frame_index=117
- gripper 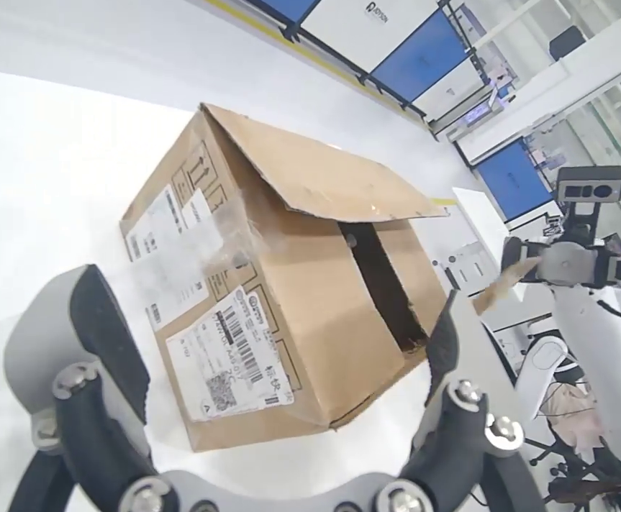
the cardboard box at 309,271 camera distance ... 10 inches
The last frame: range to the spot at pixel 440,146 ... 217 inches
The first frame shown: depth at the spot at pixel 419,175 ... 157 inches
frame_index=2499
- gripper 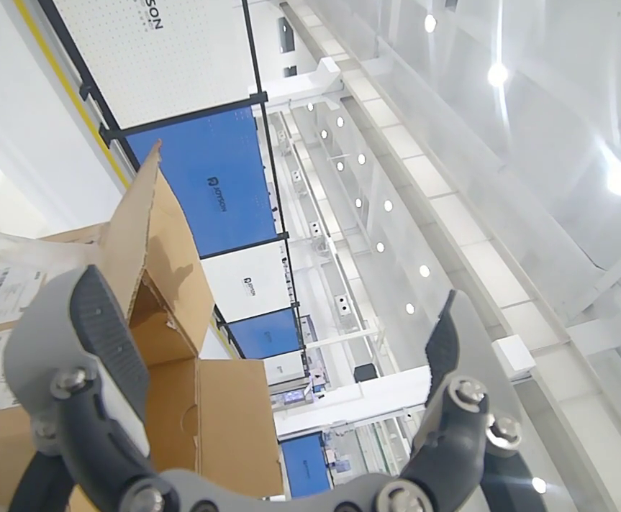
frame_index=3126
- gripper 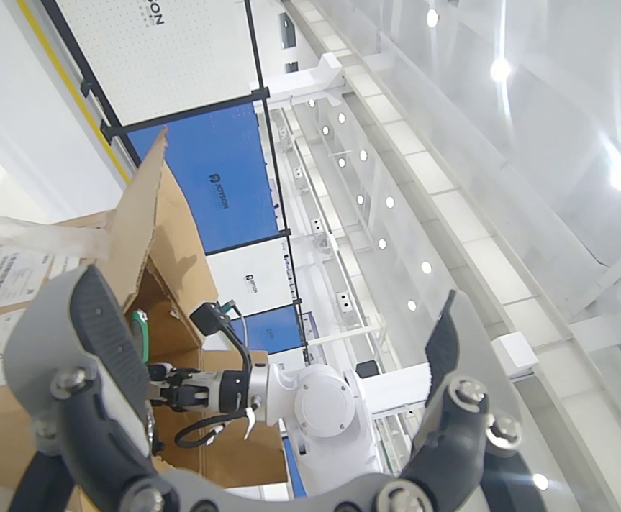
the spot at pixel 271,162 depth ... 113 inches
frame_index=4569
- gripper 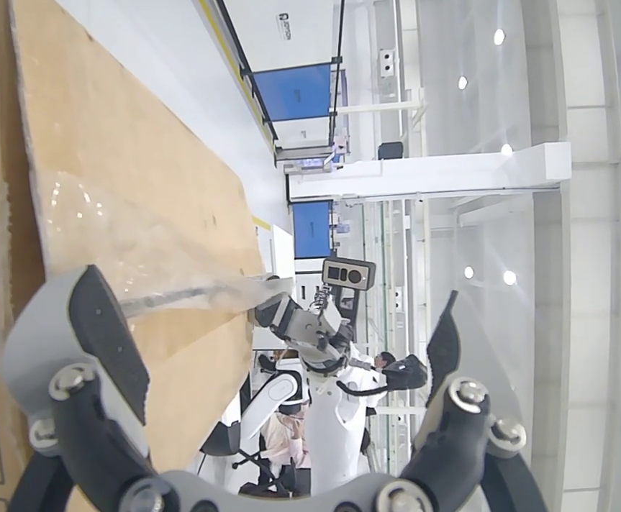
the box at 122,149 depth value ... 6 inches
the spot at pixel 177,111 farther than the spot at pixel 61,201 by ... 80 inches
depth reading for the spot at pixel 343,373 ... 18 inches
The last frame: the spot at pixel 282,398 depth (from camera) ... 77 inches
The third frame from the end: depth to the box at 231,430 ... 20 inches
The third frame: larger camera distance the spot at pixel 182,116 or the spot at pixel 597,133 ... The spot at pixel 597,133
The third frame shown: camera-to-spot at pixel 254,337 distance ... 190 inches
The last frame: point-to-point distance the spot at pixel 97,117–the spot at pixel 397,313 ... 265 inches
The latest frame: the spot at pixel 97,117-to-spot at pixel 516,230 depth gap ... 200 inches
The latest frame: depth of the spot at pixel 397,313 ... 258 inches
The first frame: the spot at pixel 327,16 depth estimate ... 117 inches
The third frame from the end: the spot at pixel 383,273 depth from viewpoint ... 298 inches
